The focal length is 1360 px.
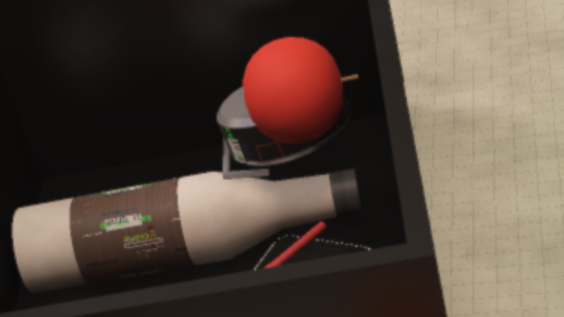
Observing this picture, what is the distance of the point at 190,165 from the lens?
3.376 feet

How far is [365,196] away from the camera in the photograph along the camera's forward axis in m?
0.95

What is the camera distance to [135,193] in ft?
2.96

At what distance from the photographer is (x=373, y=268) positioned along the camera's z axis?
2.029 ft

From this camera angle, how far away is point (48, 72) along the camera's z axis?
100.4cm

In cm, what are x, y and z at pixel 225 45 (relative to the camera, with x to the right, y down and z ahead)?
(-4.2, -8.3, 99.5)

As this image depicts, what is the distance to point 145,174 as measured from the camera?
1032 millimetres

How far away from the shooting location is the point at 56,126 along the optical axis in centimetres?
103.0

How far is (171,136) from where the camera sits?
1.04 m

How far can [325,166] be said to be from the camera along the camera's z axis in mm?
990
